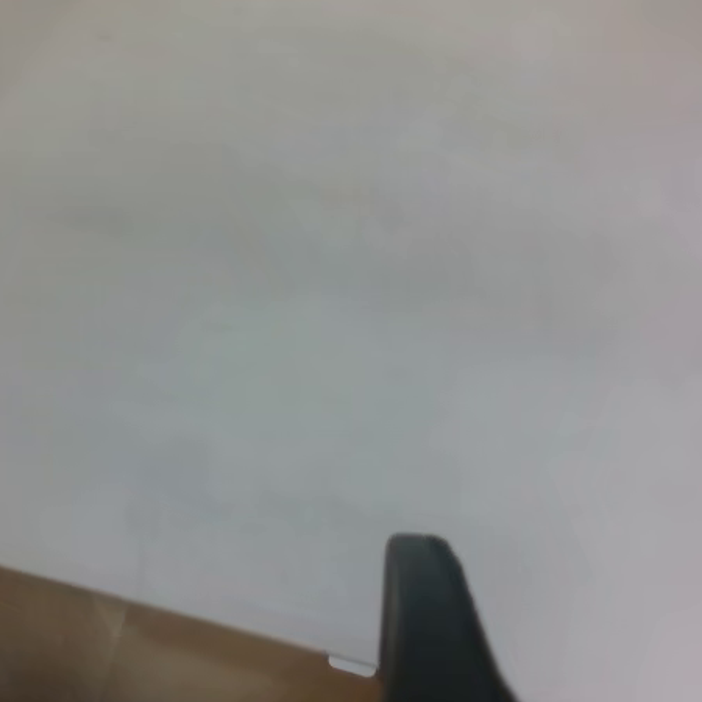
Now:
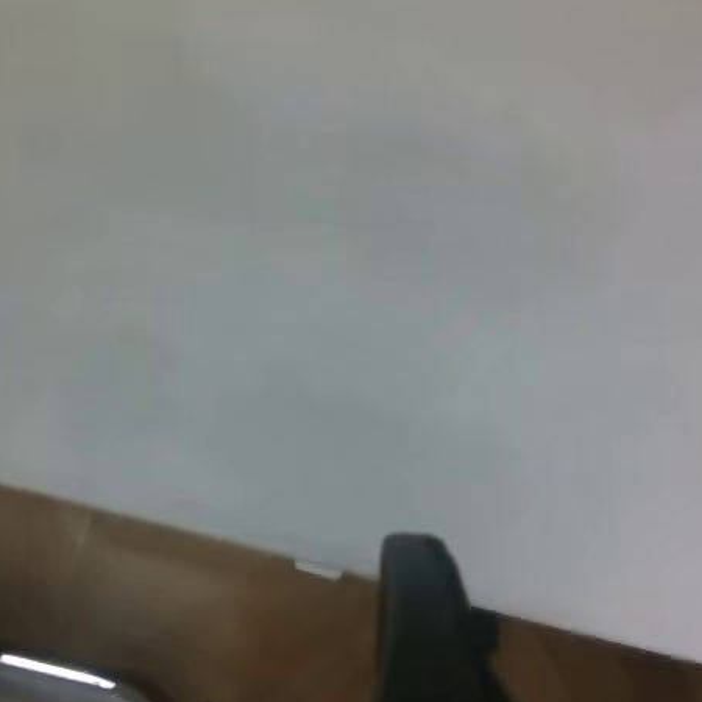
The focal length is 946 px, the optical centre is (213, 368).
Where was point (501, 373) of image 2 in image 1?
[518, 480]
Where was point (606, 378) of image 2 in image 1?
[616, 485]
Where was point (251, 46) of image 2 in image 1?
[286, 186]
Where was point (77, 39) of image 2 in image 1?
[132, 182]
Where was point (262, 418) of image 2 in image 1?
[299, 521]
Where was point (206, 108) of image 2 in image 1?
[246, 240]
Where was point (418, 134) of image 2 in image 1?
[437, 263]
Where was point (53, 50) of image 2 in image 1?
[112, 191]
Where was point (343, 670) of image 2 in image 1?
out of view
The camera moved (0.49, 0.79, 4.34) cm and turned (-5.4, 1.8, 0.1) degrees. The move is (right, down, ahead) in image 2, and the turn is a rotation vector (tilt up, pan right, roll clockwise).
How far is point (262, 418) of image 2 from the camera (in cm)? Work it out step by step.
In image 1: (299, 521)
Lens distortion: small
Corrected for the turn = (299, 521) rotated by (5.4, -1.8, -0.1) degrees = (269, 430)
Shift in y = 430 − 418 = 12 px
Pixels from centre = 430 − 368 = 62 px
Depth = (focal length × move down − pixels from centre × move ahead) ÷ shift = (946 × 0.79 − 62 × 4.34) ÷ 12 = (747.34 − 269.08) ÷ 12 = 478.26 ÷ 12 = 39.9 cm
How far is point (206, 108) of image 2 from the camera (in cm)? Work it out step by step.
In image 1: (246, 240)
Lens distortion: small
Corrected for the turn = (246, 240) rotated by (5.4, -1.8, -0.1) degrees = (216, 148)
Shift in y = 148 − 108 = 40 px
Pixels from centre = 148 − 368 = -220 px
Depth = (focal length × move down − pixels from centre × move ahead) ÷ shift = (946 × 0.79 − (-220) × 4.34) ÷ 40 = (747.34 − (-954.8)) ÷ 40 = 1702.14 ÷ 40 = 42.6 cm
